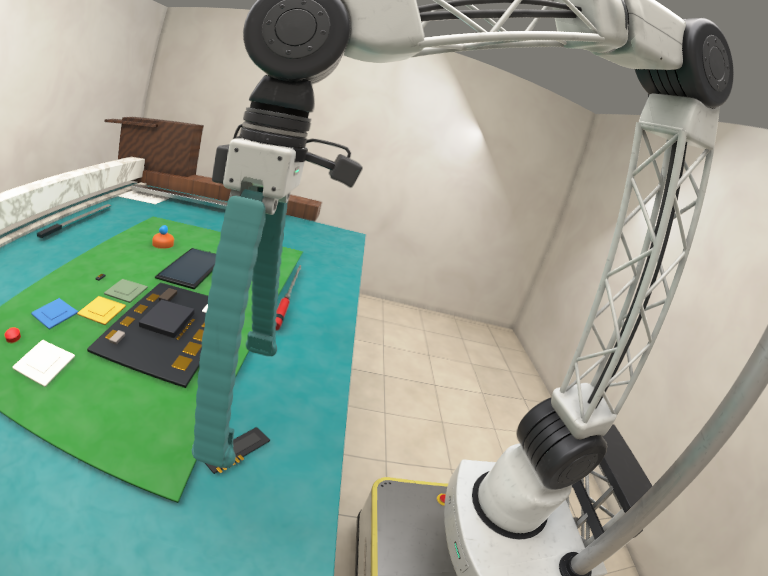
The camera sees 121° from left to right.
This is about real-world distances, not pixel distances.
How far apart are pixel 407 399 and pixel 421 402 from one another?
0.077 m

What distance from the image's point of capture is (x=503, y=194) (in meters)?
2.496

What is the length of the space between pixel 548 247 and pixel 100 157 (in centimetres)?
336.3

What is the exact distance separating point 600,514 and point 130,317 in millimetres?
1999

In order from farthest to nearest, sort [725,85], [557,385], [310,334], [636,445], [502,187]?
[502,187] → [557,385] → [636,445] → [310,334] → [725,85]

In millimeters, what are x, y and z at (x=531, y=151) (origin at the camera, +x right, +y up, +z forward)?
(1063, 984, 2360)

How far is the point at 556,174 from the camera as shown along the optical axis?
7.960ft

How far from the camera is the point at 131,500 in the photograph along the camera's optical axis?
13.08 inches

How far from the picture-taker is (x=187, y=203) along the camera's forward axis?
138.7cm

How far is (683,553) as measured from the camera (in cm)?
82.2

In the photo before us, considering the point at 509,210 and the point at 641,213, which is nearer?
the point at 641,213

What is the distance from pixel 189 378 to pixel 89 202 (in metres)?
1.105

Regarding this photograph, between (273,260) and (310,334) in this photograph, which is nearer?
(273,260)

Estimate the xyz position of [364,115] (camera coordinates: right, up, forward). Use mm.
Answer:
(-131, 1157, 2261)

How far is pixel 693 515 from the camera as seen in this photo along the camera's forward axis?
871mm

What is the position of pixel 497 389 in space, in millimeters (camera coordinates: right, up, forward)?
(698, -625, 2114)

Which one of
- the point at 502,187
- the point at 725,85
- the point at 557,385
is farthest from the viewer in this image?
the point at 502,187

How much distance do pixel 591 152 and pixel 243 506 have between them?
2817 mm

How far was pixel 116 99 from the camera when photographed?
176.7 cm

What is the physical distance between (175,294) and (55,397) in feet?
1.271

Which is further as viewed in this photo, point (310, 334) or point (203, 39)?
point (203, 39)

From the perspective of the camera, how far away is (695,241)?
1.258m

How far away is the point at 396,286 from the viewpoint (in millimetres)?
2790
